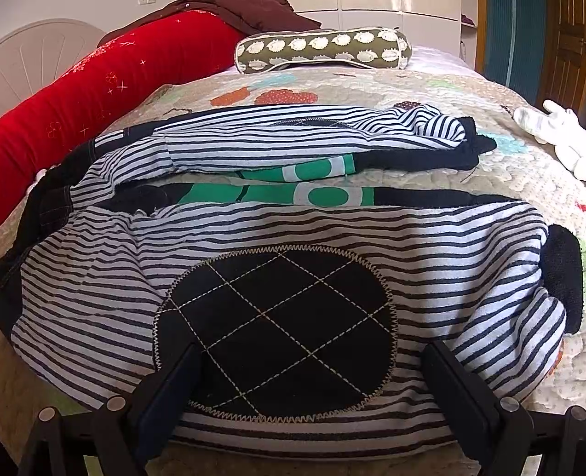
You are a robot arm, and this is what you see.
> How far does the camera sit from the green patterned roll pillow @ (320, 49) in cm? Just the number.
52.4
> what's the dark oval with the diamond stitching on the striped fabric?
A sewn-on patch
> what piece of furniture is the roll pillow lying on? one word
Bed
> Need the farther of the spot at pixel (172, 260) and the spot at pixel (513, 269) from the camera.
spot at pixel (172, 260)
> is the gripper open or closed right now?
Open
